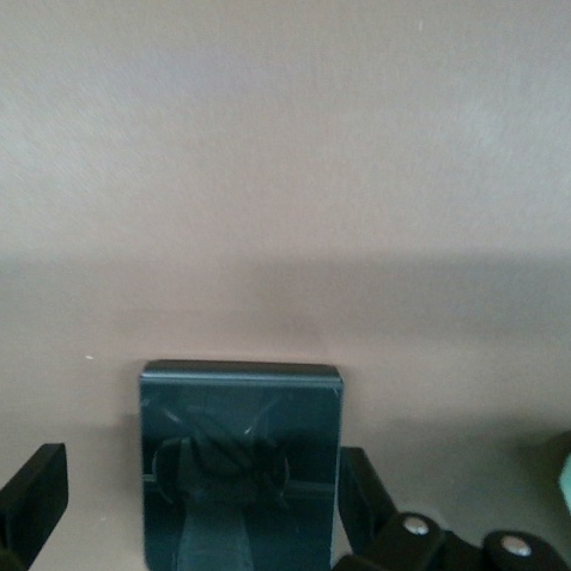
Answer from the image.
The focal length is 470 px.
Test item: indicate whether the phone at pixel [241, 460] is located left or right of the gripper.
Right.

